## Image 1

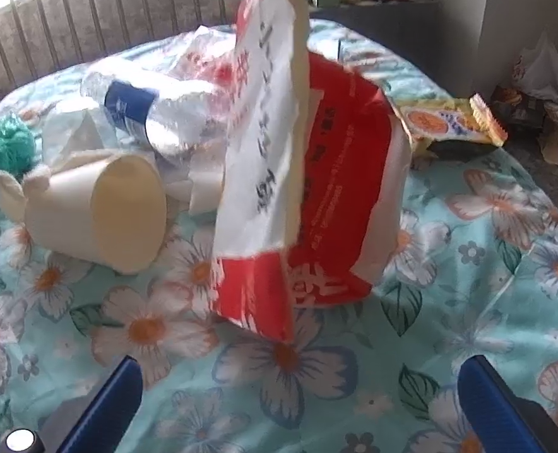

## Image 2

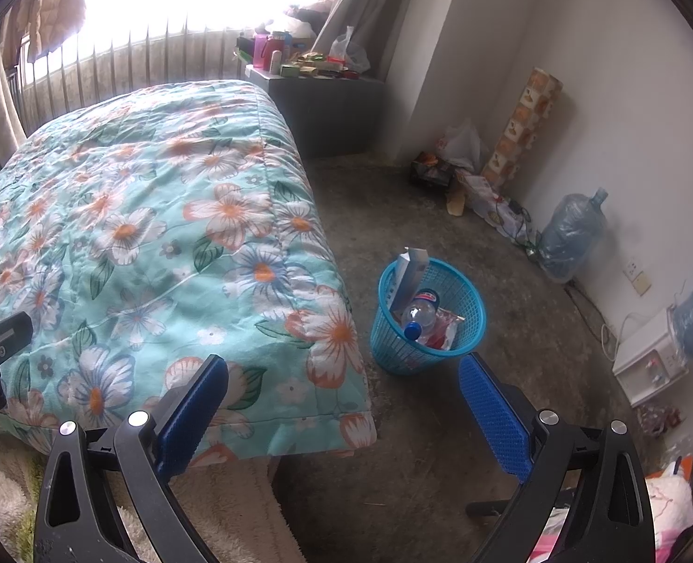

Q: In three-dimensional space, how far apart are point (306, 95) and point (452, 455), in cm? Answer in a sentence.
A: Measured in 3D, the distance from point (306, 95) to point (452, 455) is 129.7 centimetres.
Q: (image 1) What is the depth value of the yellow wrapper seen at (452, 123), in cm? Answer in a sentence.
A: The estimated depth of the yellow wrapper seen at (452, 123) from the camera is 30.0 centimetres.
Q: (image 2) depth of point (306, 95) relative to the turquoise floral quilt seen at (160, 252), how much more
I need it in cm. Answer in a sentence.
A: Relative to the turquoise floral quilt seen at (160, 252), point (306, 95) is further back by 77.5 centimetres.
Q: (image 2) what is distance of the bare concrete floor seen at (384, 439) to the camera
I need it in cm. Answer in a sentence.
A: From the lens, the bare concrete floor seen at (384, 439) is about 58.8 centimetres away.
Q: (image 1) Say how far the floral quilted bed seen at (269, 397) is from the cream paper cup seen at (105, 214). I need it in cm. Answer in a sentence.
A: The distance separating the floral quilted bed seen at (269, 397) and the cream paper cup seen at (105, 214) is roughly 13.2 centimetres.
